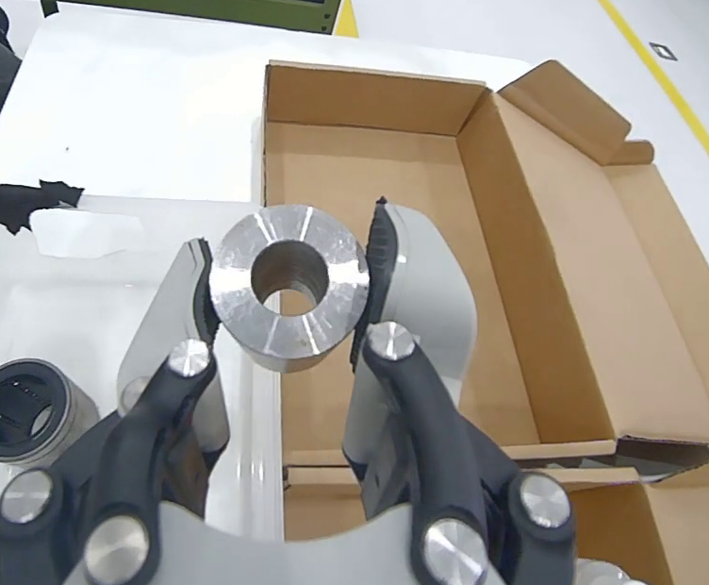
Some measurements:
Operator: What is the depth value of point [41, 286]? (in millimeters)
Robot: roughly 309 millimeters
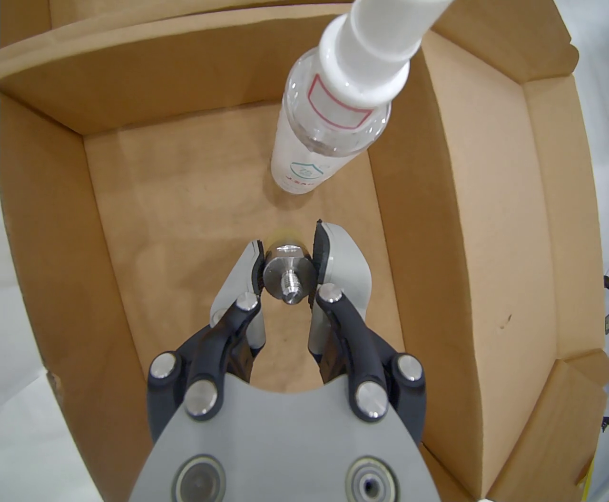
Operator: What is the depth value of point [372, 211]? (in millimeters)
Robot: roughly 185 millimeters
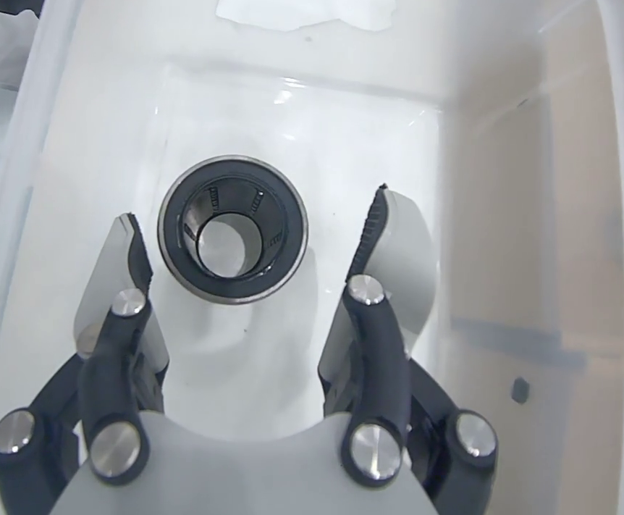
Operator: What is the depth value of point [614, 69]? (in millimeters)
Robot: roughly 123 millimeters
